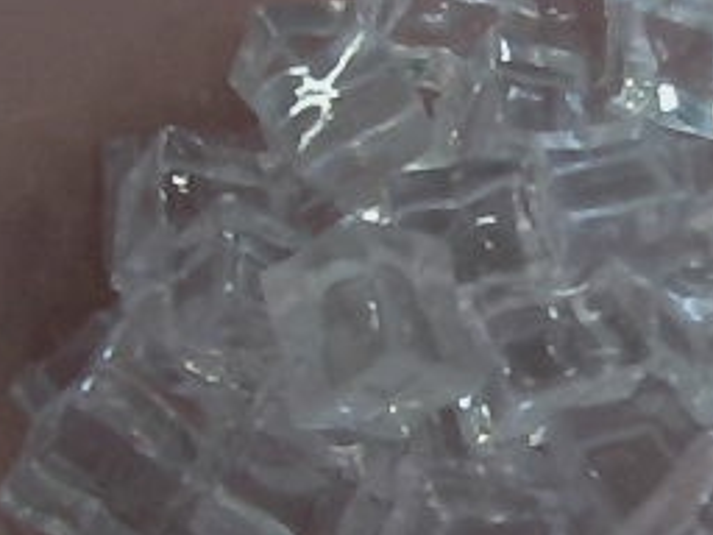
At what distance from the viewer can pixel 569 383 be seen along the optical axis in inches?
7.17

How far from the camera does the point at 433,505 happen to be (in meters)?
0.171

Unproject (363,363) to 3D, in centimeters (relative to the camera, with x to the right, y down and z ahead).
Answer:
(0.1, 1.3, 18.1)

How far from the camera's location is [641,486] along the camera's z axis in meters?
0.176

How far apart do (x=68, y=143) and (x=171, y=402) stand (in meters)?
0.064

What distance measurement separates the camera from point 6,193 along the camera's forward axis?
21.4cm

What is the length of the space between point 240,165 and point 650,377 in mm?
74

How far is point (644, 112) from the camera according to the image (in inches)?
8.26

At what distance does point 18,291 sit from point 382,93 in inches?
2.57

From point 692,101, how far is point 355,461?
8.1 cm

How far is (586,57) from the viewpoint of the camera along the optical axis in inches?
8.80

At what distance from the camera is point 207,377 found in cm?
18.3

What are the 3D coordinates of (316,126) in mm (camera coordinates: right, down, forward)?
(-6, -23, 214)

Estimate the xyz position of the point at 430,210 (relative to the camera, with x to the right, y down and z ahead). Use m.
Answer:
(0.012, -0.009, 0.203)

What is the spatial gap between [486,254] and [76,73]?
0.260 ft

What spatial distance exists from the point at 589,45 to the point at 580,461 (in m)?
0.084

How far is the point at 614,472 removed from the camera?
0.174 m

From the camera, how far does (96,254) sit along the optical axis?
22.8 cm
